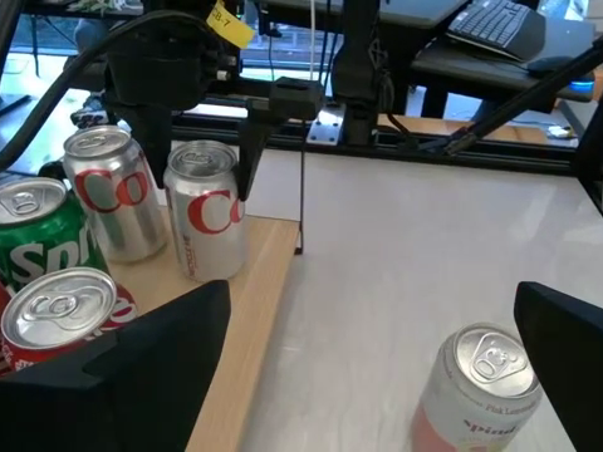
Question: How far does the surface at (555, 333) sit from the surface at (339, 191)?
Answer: Roughly 0.503 metres

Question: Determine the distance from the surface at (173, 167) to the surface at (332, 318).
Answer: Roughly 0.212 metres

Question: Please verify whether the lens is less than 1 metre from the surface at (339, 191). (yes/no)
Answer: Yes

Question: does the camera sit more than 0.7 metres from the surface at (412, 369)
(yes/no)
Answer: No

